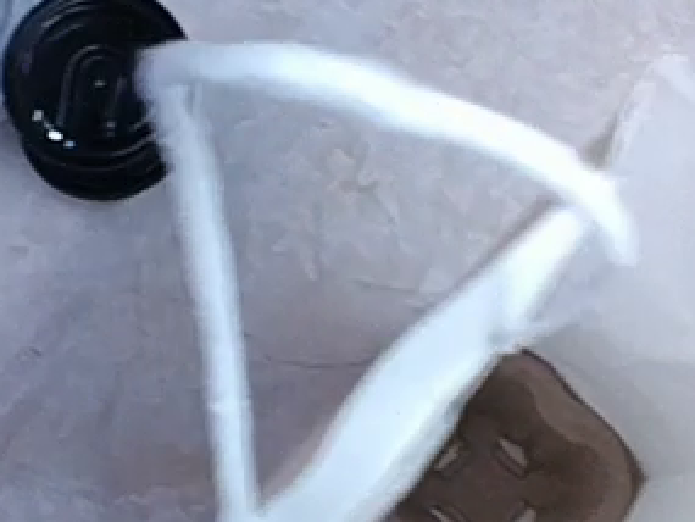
point column 449, row 381 or point column 269, row 362 farther away: point column 269, row 362
point column 57, row 423 range from camera (centimetres): 39.4
lens-to-point column 291, row 245 distance (centimetres): 42.6
point column 81, row 476 depth from viewpoint (centimetres): 38.7
